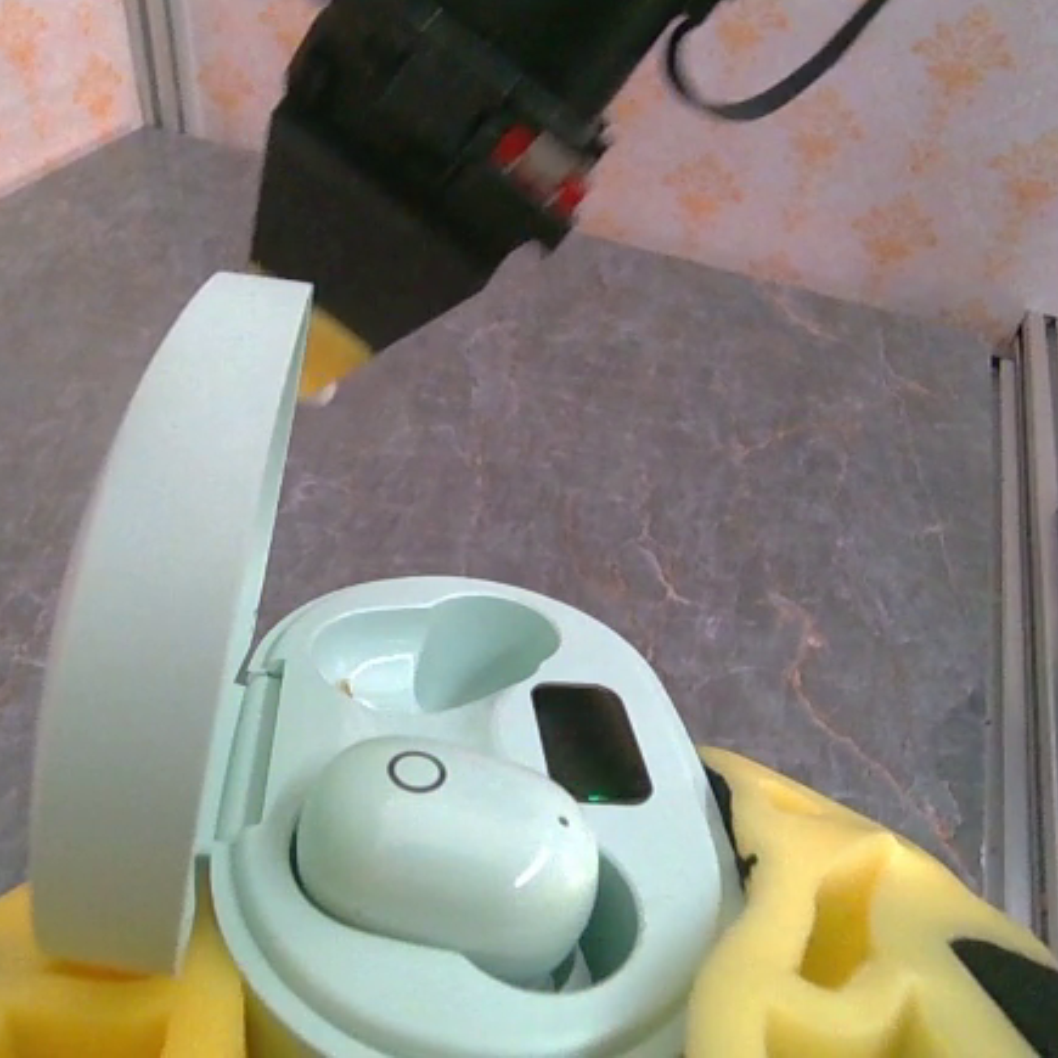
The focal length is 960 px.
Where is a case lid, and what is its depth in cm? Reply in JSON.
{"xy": [161, 589], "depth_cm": 5.5}
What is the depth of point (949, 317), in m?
0.700
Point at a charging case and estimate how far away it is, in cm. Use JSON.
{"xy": [183, 740], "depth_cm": 5.4}
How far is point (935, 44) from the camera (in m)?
0.606
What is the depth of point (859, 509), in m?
0.503
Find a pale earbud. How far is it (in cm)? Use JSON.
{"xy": [439, 845], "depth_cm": 6.1}
